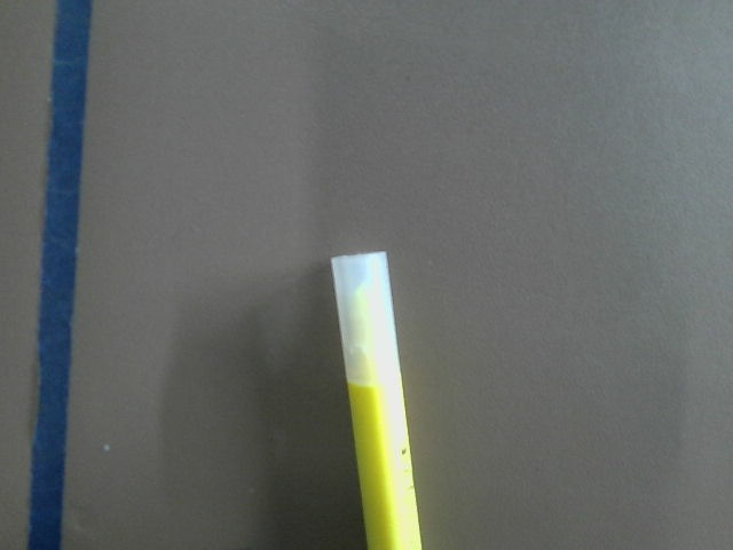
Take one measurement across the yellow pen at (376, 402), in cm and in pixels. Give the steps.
Real size ~ 1.5 cm
Edge pixels: (351, 406), (403, 399)
Apparent size = sqrt((403 - 351)**2 + (406 - 399)**2) = 52 px
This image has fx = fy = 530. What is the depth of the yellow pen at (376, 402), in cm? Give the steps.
Distance = focal length * real size / apparent size = 530 * 1.5 / 52 = 15.3 cm
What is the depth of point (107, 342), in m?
0.156
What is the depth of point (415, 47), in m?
0.153
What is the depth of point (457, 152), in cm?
15.6
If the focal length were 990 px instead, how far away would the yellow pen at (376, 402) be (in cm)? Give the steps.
Distance = focal length * real size / apparent size = 990 * 1.5 / 52 = 28.6 cm
